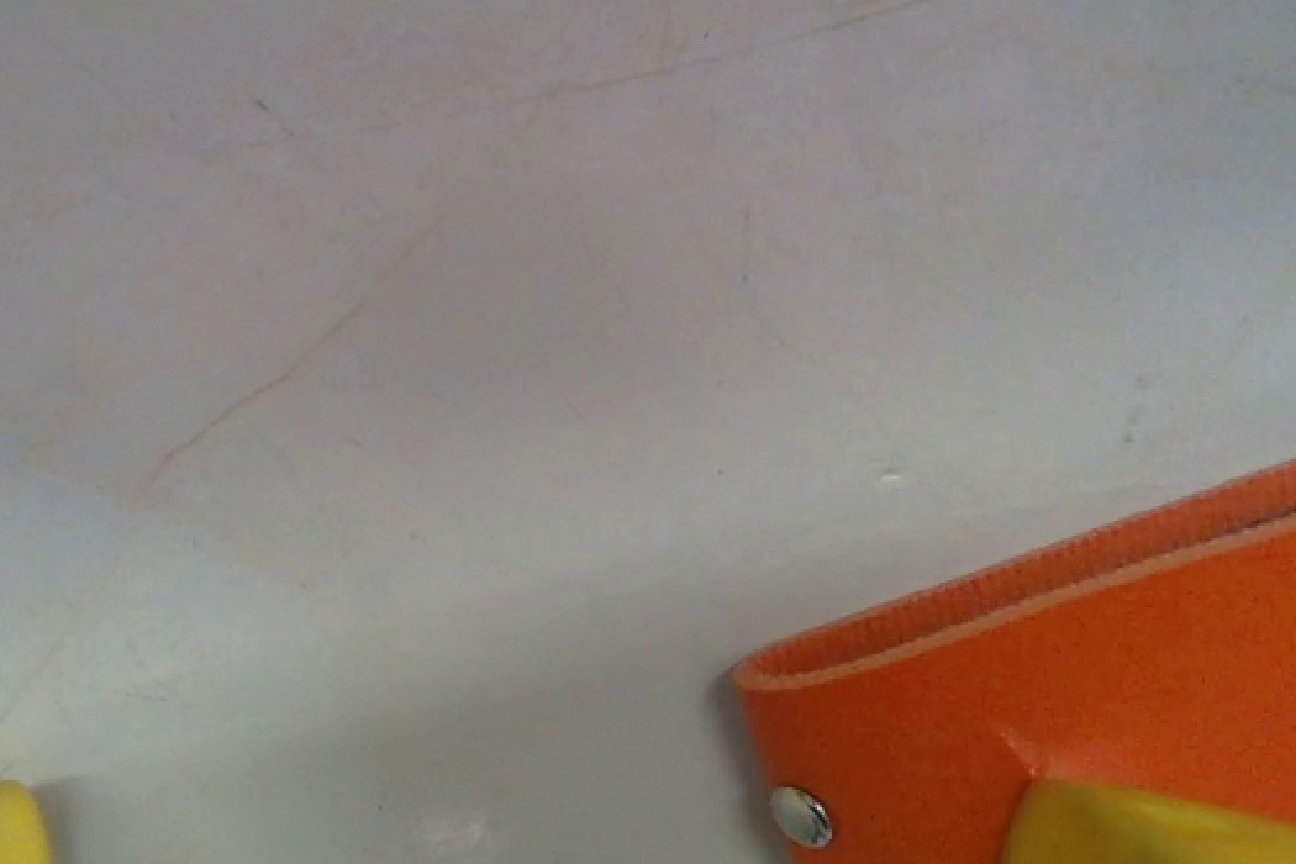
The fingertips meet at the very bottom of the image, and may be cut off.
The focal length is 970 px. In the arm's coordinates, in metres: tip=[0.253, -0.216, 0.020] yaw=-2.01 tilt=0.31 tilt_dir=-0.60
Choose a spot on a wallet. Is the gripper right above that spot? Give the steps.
Wallet: at (1057, 717)
Going straight down, the gripper lands at: (525, 800)
Error right in the picture: about 0.048 m
Error up in the picture: about 0.013 m
Picture right, in the arm's axes = (cos(yaw), sin(yaw)) = (cos(-2.01), sin(-2.01)) = (-0.425, -0.905)
Picture up, in the arm's axes = (-sin(yaw), cos(yaw)) = (0.905, -0.425)
Move = error right * picture right + error up * picture up = 0.048 * (-0.425, -0.905) + 0.013 * (0.905, -0.425) = (-0.009, -0.049) m
Goal = tip + move = (0.253, -0.216) + (-0.009, -0.049) = (0.244, -0.265) m
Distance to move = sqrt((-0.009)^2 + (-0.049)^2) = 0.050 m
Lined up (within 0.02 m)? 0.050 >= 0.02, so no
